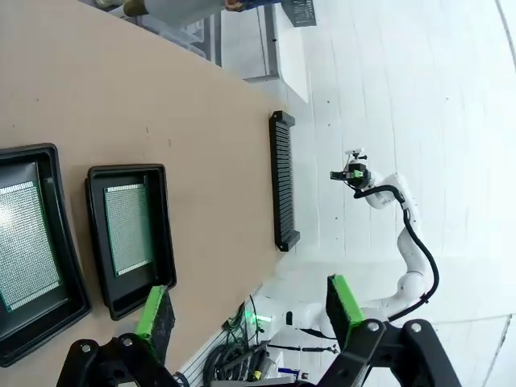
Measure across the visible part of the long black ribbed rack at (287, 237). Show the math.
Physical size ≈ 47.2 cm
Edges: (281, 111), (287, 250)
Size in the image = √((287 - 281)² + (250 - 111)²) = 139 px
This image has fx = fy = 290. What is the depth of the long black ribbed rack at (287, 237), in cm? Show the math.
Distance from the camera = focal length × physical size / size in the image = 290 × 47.2 / 139 = 98.5 cm
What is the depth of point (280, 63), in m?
1.14
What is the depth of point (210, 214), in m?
0.60
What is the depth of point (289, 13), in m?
1.29
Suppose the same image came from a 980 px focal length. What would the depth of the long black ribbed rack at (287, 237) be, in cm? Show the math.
Distance from the camera = focal length × physical size / size in the image = 980 × 47.2 / 139 = 332.8 cm
